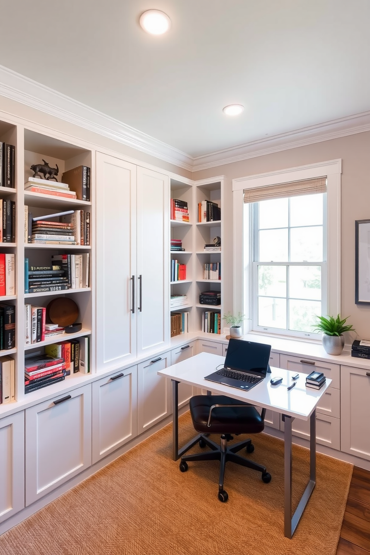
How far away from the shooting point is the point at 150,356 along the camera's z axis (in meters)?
2.75

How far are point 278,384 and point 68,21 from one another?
2.42 metres

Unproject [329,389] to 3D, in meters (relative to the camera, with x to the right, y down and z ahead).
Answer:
(1.19, 0.92, 2.43)

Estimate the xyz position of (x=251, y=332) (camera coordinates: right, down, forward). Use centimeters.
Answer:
(73, 61, 329)

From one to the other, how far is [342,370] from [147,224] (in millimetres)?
2068

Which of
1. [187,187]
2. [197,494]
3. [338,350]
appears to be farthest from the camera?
[187,187]

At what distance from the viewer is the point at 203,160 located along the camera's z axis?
134 inches

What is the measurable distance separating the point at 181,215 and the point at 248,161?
91 centimetres

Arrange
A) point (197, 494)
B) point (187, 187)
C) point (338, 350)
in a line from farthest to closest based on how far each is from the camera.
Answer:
point (187, 187) > point (338, 350) > point (197, 494)

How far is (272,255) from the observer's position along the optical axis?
322 centimetres

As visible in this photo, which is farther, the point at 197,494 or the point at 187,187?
the point at 187,187

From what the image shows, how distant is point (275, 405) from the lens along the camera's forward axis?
174 cm

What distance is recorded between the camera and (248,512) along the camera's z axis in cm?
190

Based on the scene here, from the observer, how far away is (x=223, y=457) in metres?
2.18

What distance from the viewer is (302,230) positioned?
9.91 feet

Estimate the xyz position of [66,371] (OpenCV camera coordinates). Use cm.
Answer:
(-89, 71, 223)

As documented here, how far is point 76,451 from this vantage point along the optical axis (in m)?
2.16

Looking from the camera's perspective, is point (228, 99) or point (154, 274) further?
point (154, 274)

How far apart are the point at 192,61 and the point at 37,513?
2979 millimetres

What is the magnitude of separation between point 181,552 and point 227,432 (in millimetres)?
683

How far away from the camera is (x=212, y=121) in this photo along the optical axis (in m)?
2.53

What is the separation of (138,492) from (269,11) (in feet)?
9.65

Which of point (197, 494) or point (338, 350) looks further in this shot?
point (338, 350)
